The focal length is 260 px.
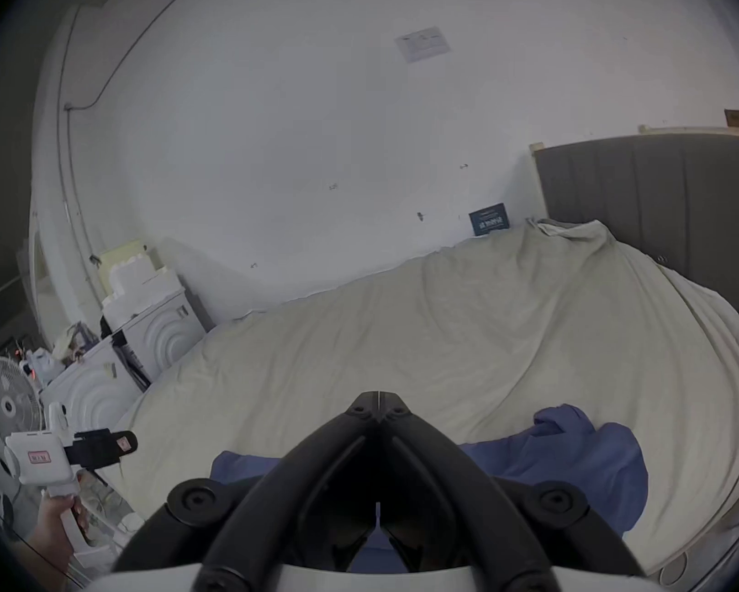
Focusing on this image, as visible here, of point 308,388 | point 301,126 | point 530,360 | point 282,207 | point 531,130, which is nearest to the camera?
point 530,360

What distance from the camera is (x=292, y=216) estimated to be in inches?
49.72

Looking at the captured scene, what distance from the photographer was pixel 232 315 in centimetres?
163.5

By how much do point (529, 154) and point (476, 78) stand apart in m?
0.437

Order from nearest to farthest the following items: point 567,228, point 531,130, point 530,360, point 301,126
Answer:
point 530,360 → point 567,228 → point 531,130 → point 301,126

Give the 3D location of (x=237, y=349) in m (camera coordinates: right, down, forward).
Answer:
(-0.545, 0.225, 0.976)

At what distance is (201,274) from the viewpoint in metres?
1.548

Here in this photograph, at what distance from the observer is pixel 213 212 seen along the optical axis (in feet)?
4.367

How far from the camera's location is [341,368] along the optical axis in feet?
1.962

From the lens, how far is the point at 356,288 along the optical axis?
1092 millimetres

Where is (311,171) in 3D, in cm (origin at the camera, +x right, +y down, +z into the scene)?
(-28.7, -60.1, 115.1)

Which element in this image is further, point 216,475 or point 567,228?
point 567,228

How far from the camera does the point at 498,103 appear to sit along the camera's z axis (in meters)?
0.860

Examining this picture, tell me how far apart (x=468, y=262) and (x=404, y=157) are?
0.577 metres

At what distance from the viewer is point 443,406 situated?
0.391 meters

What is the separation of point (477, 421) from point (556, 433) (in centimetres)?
11.9

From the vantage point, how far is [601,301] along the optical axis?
0.372m

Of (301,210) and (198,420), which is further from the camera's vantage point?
(301,210)

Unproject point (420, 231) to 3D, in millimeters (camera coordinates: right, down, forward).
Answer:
(241, -304, 1185)

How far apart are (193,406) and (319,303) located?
653 millimetres

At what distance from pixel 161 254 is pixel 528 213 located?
2405mm

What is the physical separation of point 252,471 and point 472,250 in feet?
3.196
